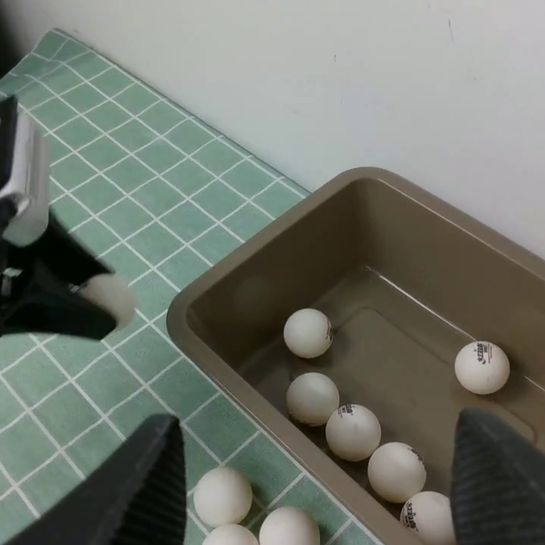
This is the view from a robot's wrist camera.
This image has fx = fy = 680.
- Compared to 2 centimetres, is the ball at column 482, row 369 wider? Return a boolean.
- true
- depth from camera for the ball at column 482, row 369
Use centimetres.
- about 53.1 centimetres
